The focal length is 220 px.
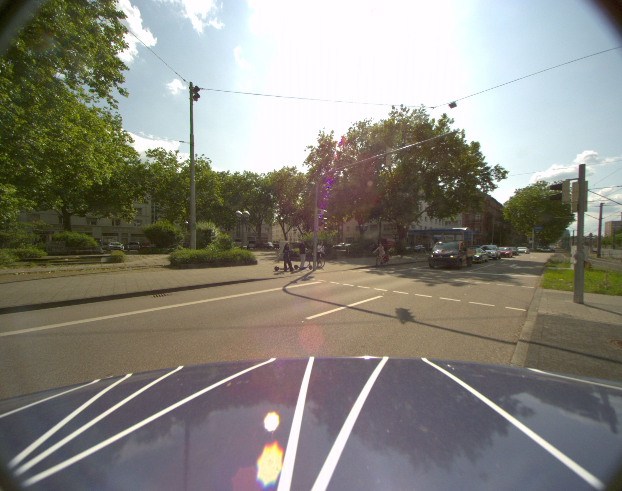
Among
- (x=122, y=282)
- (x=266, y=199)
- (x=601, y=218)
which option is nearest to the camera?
(x=122, y=282)

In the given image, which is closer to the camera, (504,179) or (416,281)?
(416,281)

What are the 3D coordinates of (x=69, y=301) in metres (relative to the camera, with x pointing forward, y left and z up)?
(6.24, 6.94, -1.51)

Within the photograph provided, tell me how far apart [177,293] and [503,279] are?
1409 centimetres

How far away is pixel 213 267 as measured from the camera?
12845 millimetres

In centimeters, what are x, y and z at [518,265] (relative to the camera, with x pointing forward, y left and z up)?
(1791, -1689, -146)

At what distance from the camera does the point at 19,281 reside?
8.60 meters

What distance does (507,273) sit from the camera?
12.9 meters

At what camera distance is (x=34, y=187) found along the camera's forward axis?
11.3m

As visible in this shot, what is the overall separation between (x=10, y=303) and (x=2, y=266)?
370 inches

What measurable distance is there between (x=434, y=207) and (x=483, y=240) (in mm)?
49227

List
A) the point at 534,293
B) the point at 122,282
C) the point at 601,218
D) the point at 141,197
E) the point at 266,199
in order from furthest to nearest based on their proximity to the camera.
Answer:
the point at 266,199 → the point at 141,197 → the point at 601,218 → the point at 122,282 → the point at 534,293

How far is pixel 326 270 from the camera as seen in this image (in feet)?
45.8

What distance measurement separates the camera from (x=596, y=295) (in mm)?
6744

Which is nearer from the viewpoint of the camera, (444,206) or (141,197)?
(444,206)

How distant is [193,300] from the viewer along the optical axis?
22.1 feet

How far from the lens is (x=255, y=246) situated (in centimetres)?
5352

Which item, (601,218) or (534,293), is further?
(601,218)

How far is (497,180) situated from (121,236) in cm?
7088

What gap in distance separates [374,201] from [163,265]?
26.1 metres

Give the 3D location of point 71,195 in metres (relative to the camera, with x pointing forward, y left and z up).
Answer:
(27.56, 30.35, 6.55)

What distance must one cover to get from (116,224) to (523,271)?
6817 cm

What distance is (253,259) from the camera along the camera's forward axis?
1472cm
